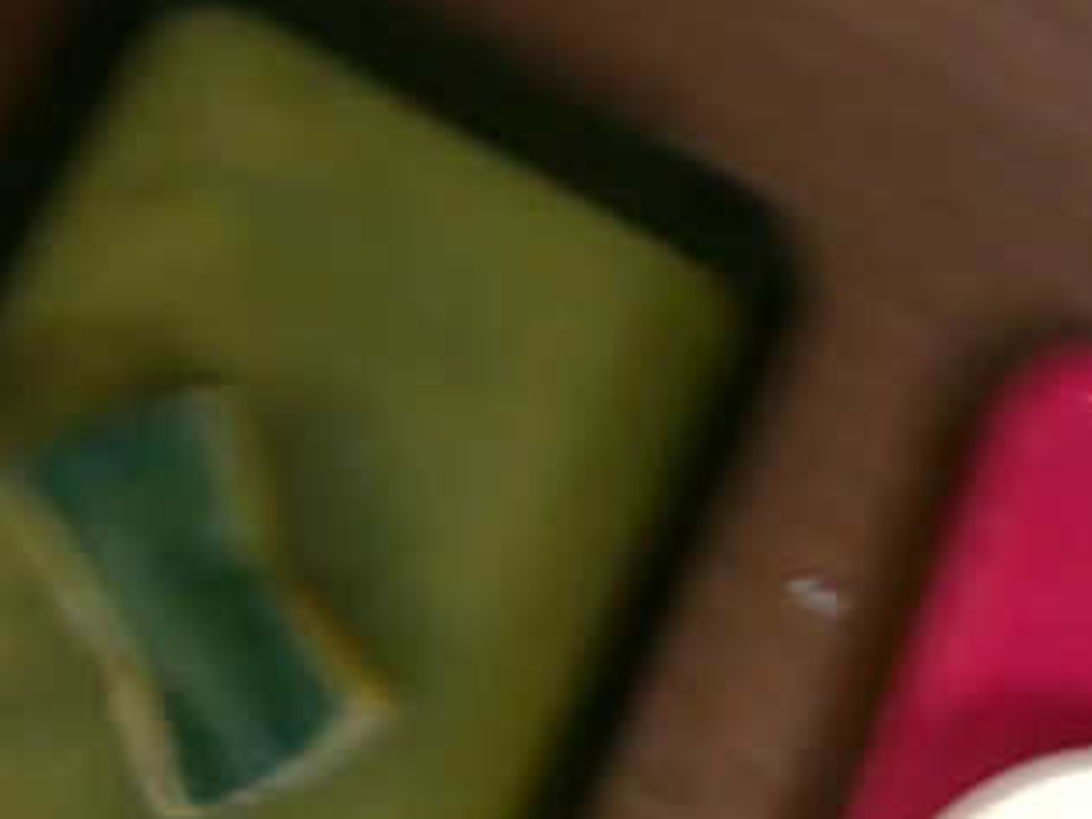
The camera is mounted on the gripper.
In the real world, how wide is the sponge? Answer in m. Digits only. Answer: 0.051
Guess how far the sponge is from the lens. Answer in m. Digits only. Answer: 0.271
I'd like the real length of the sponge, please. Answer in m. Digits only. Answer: 0.101
